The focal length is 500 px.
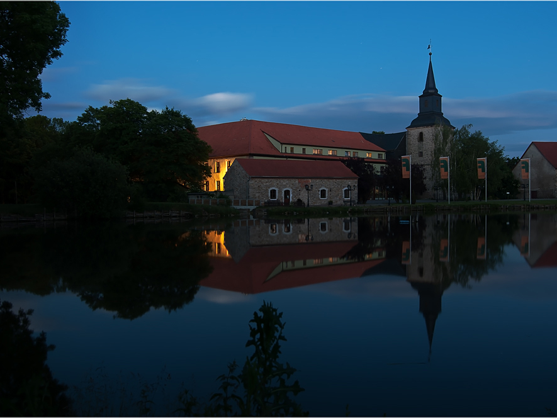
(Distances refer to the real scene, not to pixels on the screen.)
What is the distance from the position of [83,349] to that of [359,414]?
143 inches

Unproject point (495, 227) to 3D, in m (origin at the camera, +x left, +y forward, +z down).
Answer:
(-10.82, 25.06, 0.93)

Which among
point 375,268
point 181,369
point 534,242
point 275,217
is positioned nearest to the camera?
point 181,369

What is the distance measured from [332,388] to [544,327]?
12.2 ft

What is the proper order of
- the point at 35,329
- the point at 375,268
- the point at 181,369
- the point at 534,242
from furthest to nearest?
the point at 534,242, the point at 375,268, the point at 35,329, the point at 181,369

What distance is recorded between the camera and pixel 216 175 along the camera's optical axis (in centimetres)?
5718

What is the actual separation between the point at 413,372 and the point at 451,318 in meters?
2.42

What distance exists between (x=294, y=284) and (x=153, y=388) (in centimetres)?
572

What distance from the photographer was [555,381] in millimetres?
5107

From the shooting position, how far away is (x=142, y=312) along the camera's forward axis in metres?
7.99

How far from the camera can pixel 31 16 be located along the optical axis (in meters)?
20.5

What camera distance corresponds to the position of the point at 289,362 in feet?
18.8

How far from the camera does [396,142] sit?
7072cm

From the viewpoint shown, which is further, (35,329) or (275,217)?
(275,217)

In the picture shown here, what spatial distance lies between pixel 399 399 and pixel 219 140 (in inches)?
2225

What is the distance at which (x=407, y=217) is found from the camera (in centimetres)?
3726

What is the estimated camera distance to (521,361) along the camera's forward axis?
5665 millimetres

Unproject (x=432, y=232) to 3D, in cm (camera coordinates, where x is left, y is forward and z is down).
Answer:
(-679, 2203, 104)

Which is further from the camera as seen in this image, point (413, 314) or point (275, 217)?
point (275, 217)

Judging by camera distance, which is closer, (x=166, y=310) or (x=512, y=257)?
(x=166, y=310)

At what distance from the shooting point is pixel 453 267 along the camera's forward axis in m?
12.0

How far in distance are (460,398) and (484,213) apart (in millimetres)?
41917

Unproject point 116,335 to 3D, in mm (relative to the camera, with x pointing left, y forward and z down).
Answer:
(2236, 6797, 1737)
